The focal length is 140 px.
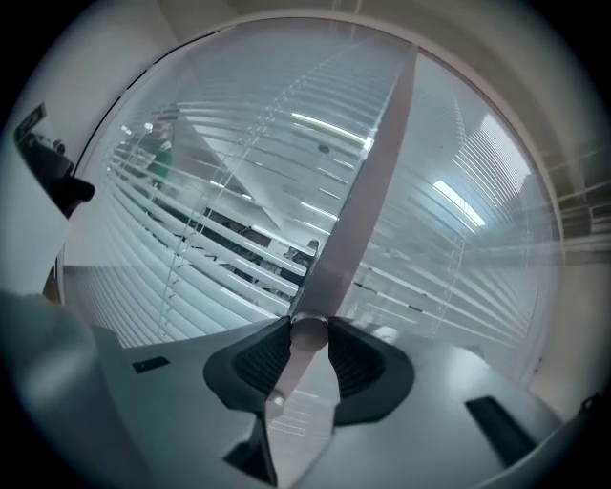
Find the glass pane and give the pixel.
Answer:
(239, 142)

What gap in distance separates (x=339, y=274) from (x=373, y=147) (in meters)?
0.131

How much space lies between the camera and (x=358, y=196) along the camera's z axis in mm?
121

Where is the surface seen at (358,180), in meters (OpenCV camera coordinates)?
(0.046, -0.060, 0.122)

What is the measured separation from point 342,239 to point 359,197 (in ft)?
0.136

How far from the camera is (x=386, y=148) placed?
4.84 inches

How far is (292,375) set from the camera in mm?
120

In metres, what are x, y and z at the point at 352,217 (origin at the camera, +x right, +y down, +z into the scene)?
(0.038, -0.024, 0.120)

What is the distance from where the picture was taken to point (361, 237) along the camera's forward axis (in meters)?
0.119

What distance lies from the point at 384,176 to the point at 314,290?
4.89 inches

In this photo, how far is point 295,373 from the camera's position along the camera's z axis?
119mm

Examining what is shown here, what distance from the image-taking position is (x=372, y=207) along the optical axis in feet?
0.395

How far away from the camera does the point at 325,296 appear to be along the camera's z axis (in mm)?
116

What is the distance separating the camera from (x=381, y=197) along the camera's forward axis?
0.121 meters
